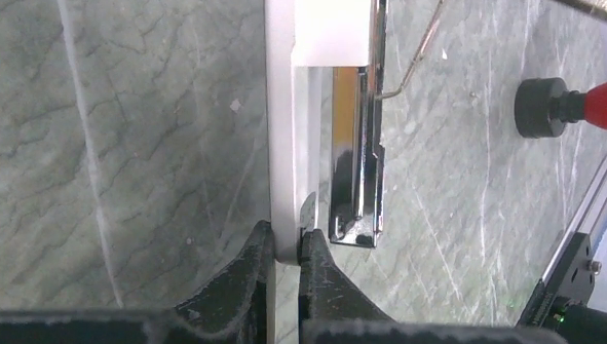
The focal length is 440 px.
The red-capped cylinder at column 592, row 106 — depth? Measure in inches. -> 11 in
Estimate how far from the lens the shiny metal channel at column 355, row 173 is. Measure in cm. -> 13 cm
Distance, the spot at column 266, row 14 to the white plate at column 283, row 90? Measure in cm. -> 2 cm
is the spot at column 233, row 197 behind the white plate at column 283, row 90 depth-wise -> yes
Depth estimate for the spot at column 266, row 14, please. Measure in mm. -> 114 mm
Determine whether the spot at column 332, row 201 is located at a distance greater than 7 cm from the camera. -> yes
